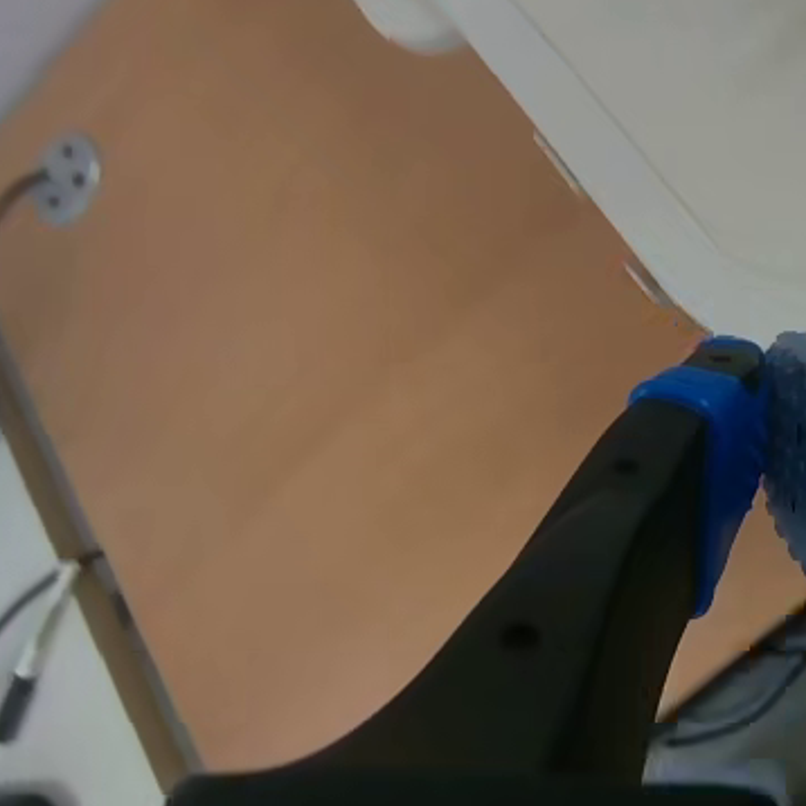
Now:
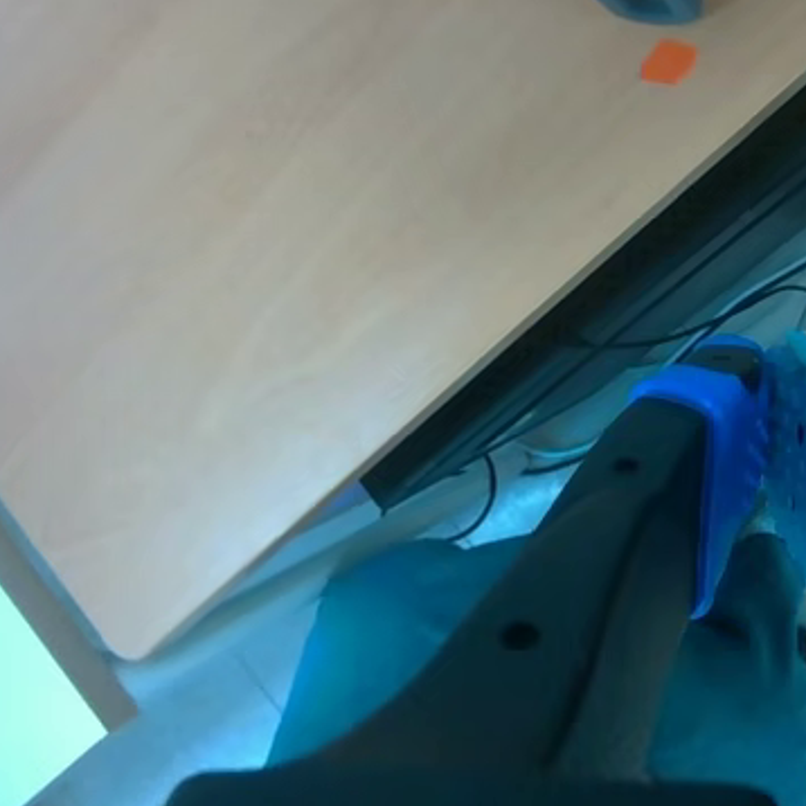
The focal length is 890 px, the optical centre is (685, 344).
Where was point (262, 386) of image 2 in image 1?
hidden
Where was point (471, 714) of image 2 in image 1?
on the gripper
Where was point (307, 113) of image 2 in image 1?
[543, 445]
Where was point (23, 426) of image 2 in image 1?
[249, 720]
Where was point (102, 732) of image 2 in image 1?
out of view
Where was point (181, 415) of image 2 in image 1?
hidden
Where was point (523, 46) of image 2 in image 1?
hidden
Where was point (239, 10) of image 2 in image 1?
[491, 352]
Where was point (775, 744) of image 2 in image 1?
out of view
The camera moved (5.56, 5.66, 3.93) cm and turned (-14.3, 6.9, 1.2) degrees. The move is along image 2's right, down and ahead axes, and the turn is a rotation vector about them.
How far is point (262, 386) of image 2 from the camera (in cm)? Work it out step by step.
Match in image 1: hidden, so can't triangulate
Estimated depth ~ 49.5 cm
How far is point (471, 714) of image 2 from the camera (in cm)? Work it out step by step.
Match in image 1: it moves with the camera, so can't triangulate
Estimated depth ~ 6.3 cm
